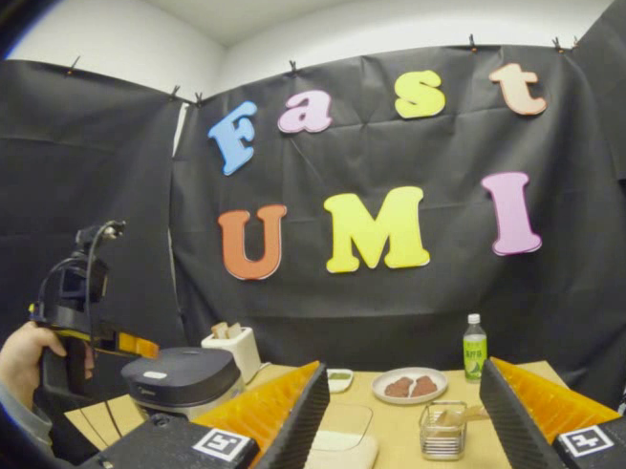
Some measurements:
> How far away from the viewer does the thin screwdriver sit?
No thin screwdriver in view, so I can't say.
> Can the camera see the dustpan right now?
no
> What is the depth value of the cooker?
~44.4 centimetres
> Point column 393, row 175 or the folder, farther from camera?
I can't spot any folder.
